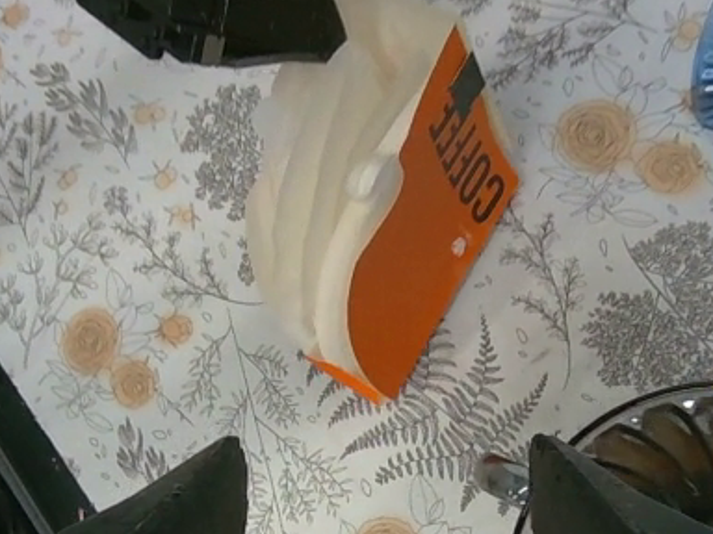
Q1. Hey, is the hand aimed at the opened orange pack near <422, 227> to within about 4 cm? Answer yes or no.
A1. No.

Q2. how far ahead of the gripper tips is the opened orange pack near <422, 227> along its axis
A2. Close to 164 mm.

